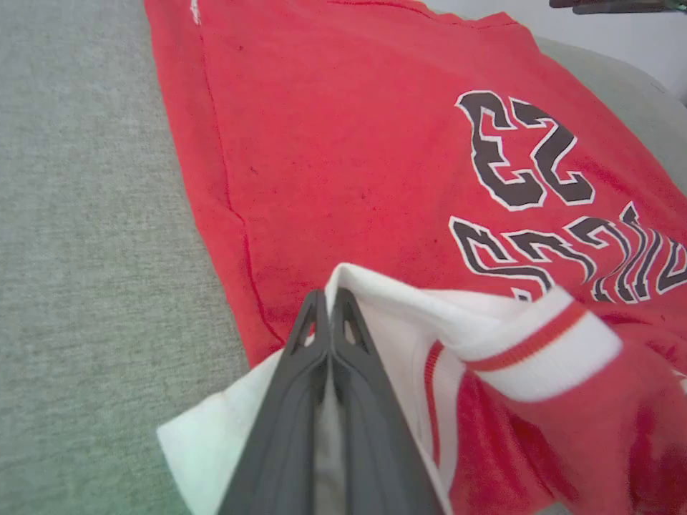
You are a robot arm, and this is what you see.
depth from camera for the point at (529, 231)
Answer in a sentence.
Measured from the camera, the point at (529, 231) is 17 cm away.
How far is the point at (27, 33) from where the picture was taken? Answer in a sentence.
The distance from the camera to the point at (27, 33) is 15 cm.
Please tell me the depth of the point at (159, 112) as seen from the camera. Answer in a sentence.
The point at (159, 112) appears at a camera distance of 15 cm.
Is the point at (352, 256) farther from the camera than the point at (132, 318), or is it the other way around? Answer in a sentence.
For the point at (352, 256) versus the point at (132, 318), the deeper object is the point at (352, 256).
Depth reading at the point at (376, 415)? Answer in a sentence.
As far as I can tell, the point at (376, 415) is 6 cm from the camera.
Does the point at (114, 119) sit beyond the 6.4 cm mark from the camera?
yes
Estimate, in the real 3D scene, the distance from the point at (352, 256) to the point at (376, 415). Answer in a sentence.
Measured in 3D, the distance from the point at (352, 256) to the point at (376, 415) is 8 cm.
